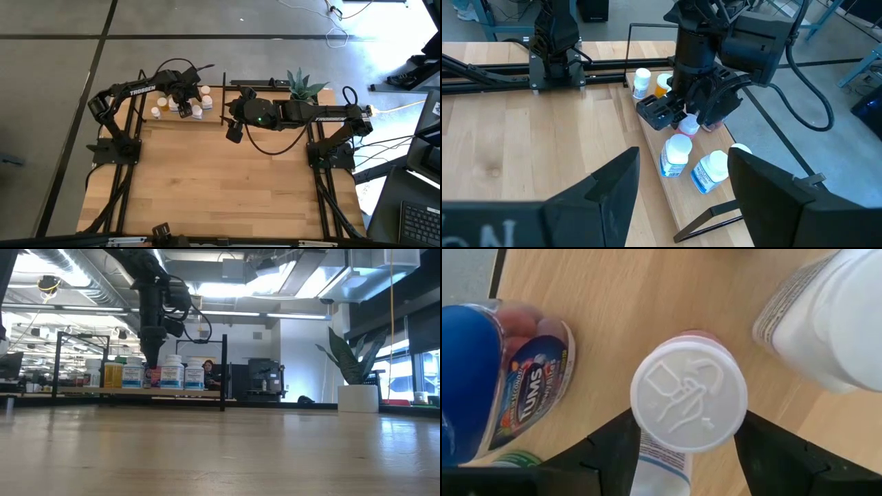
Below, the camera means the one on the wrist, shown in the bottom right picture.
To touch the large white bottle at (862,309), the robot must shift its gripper 3.9 centimetres right, 4.9 centimetres up and 3.2 centimetres back.
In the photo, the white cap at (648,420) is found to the left of the gripper.
